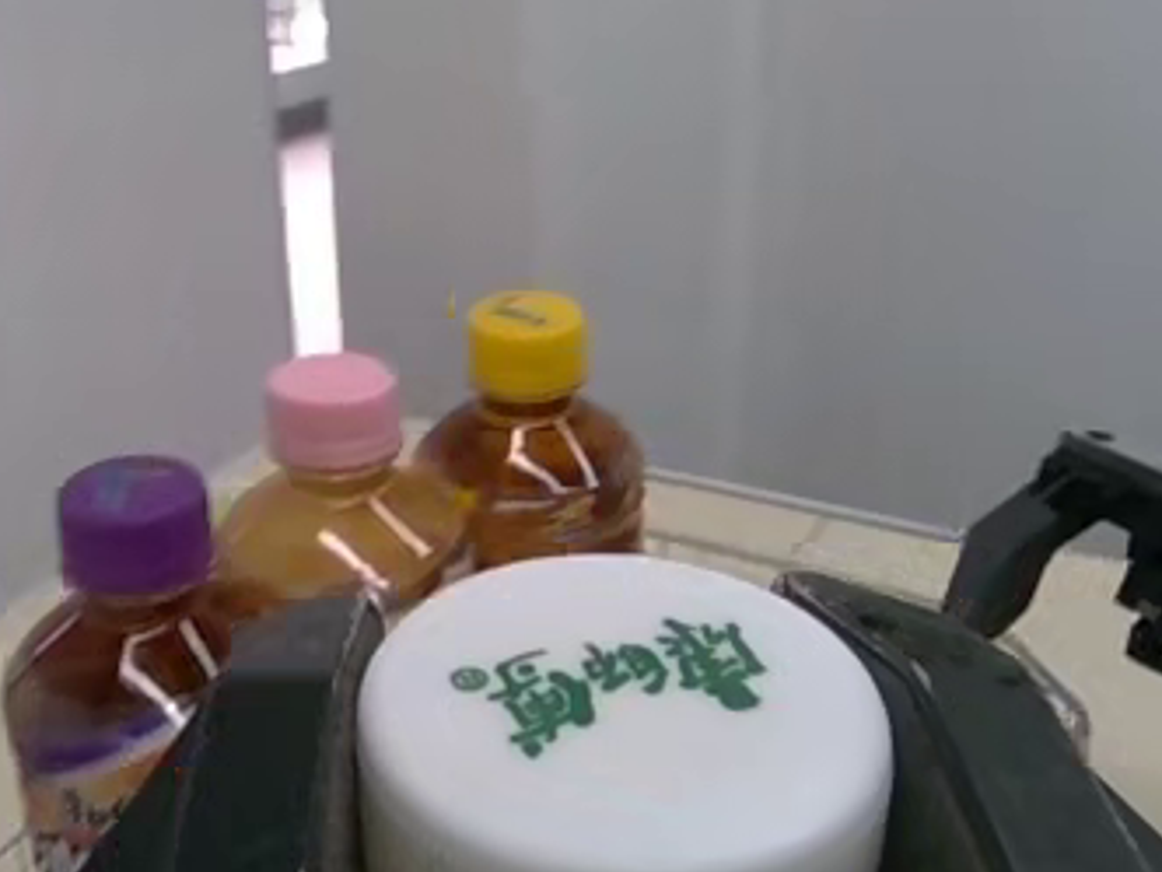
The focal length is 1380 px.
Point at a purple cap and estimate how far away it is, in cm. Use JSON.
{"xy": [131, 513], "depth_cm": 26.7}
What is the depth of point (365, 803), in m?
0.078
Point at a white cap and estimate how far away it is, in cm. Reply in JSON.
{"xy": [621, 751], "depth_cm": 7.6}
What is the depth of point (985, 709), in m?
0.078
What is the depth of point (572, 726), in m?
0.078
